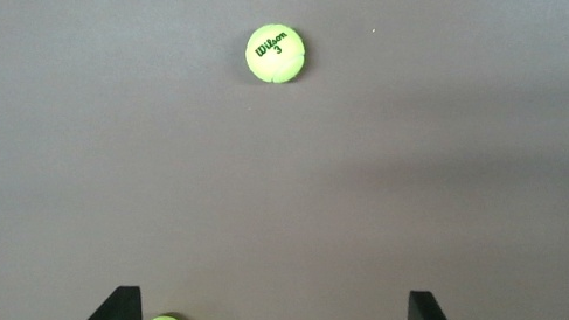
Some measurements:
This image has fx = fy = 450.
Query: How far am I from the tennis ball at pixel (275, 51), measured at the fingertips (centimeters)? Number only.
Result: 38.2
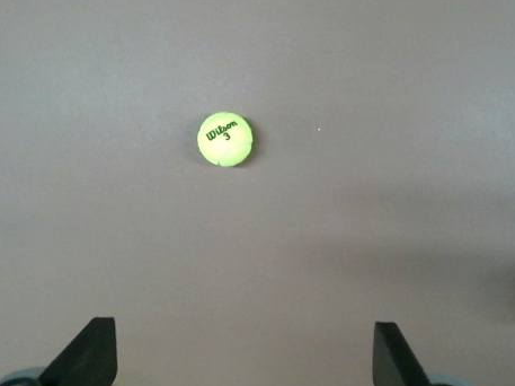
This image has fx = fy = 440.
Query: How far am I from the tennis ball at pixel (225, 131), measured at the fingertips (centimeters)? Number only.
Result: 38.7
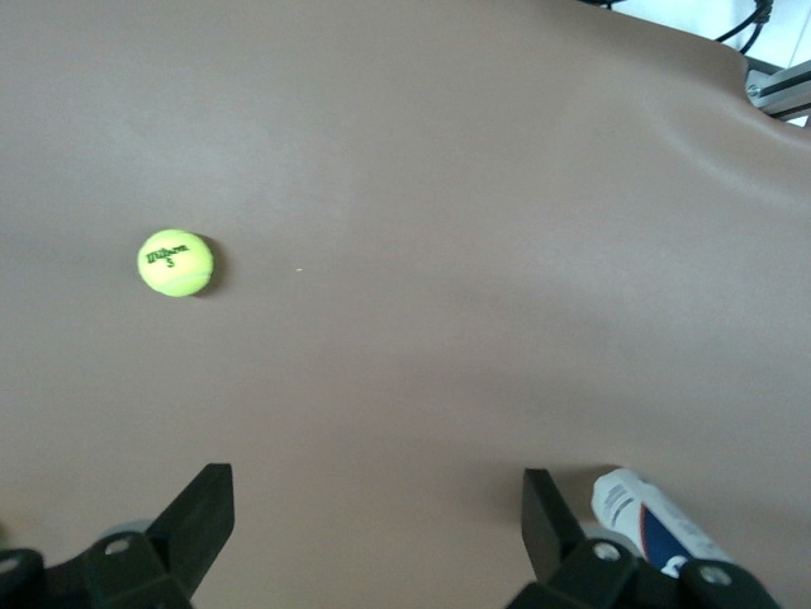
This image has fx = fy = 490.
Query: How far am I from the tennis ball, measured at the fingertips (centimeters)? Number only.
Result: 40.1
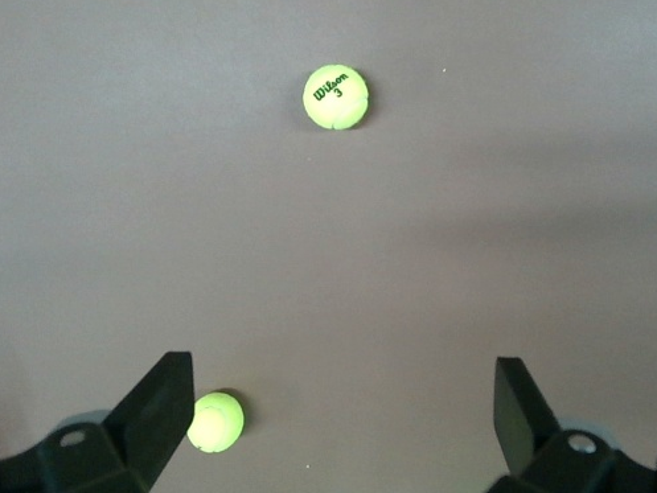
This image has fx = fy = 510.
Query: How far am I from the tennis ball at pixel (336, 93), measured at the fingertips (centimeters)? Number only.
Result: 39.3
